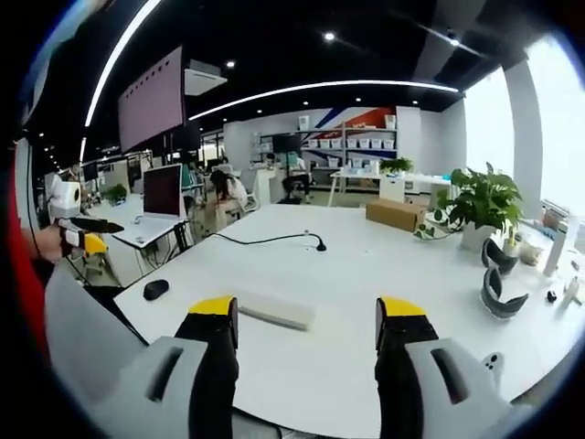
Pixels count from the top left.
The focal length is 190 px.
Prompt: Is the point at x=197, y=293 less than 80 centimetres from the camera?
A) Yes
B) No
Response: A

Prompt: How far is the black mouse at x=154, y=290 from me, looking through this camera?
A) 42.1 centimetres
B) 9.3 centimetres
C) 89.8 centimetres
D) 19.8 centimetres
Response: A

Prompt: Between the point at x=382, y=186 and the point at x=269, y=241, which is nearer the lens?
A) the point at x=269, y=241
B) the point at x=382, y=186
Response: A

